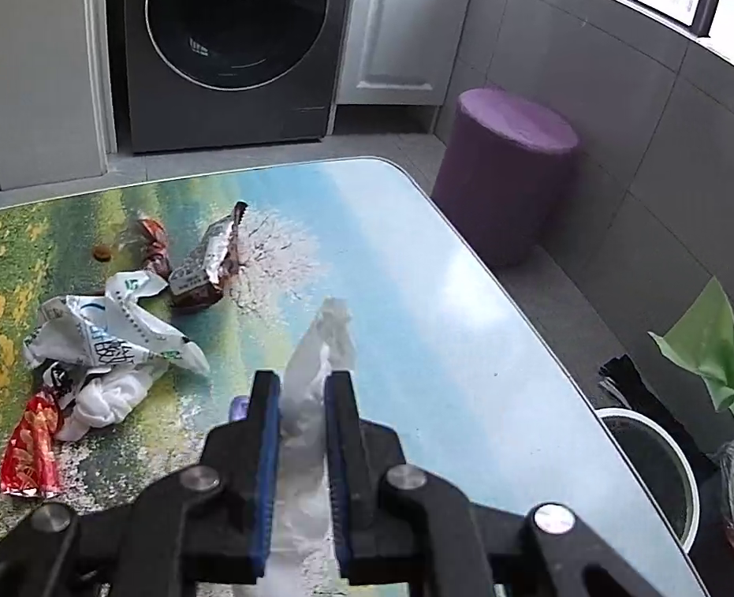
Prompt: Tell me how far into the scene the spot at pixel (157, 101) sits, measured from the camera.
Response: 112.5 centimeters

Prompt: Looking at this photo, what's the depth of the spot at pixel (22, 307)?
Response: 28.9 centimeters

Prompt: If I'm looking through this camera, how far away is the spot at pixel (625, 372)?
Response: 100.3 centimeters

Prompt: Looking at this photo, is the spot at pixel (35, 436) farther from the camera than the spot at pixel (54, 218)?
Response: no

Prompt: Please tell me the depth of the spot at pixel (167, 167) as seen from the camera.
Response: 121.2 centimeters

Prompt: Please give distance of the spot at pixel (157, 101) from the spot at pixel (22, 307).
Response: 103.8 centimeters

